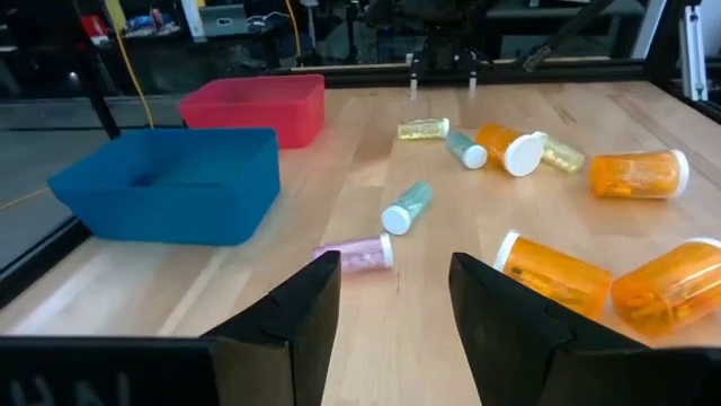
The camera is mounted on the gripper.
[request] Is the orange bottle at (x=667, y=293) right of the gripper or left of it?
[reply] right
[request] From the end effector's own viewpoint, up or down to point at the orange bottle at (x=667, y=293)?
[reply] down
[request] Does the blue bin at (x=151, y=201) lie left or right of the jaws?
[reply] left
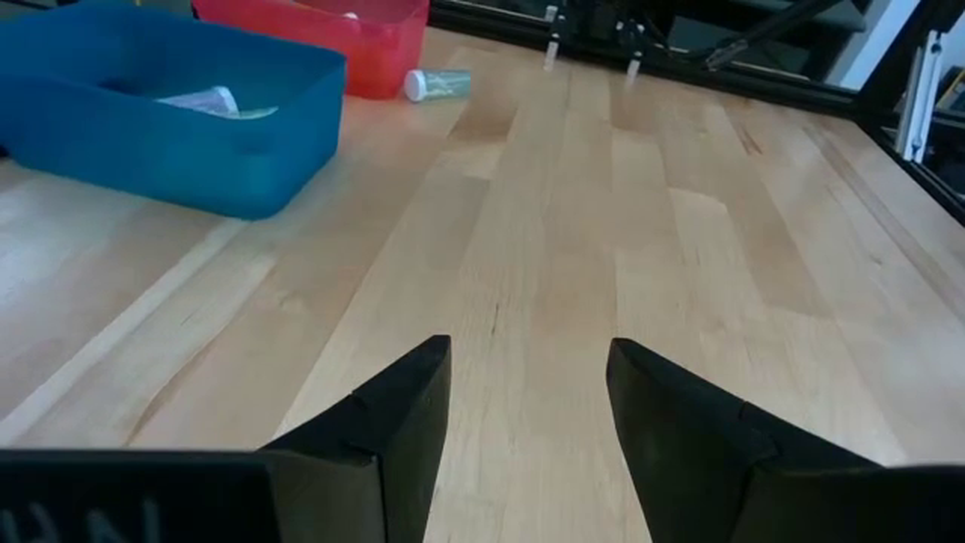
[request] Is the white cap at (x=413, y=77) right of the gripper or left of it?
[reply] left
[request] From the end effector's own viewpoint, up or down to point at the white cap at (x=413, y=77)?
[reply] up
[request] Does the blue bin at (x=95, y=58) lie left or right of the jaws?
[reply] left
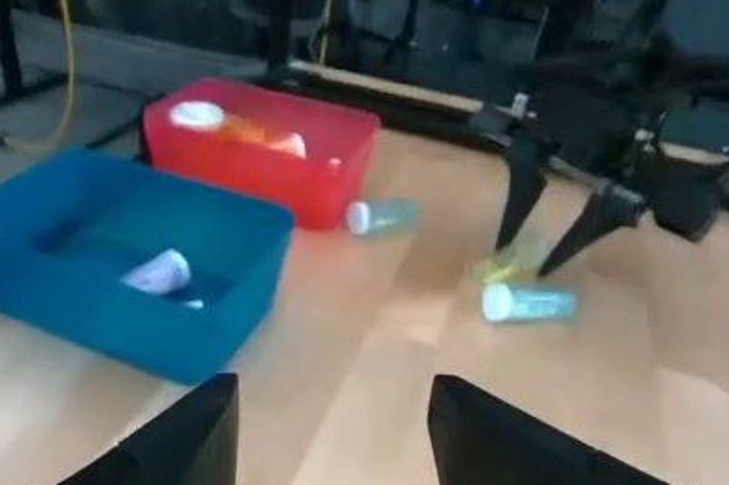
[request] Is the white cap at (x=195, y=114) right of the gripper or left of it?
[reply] left
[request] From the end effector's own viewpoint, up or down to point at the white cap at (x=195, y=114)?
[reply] up
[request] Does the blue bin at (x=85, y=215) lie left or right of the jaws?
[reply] left
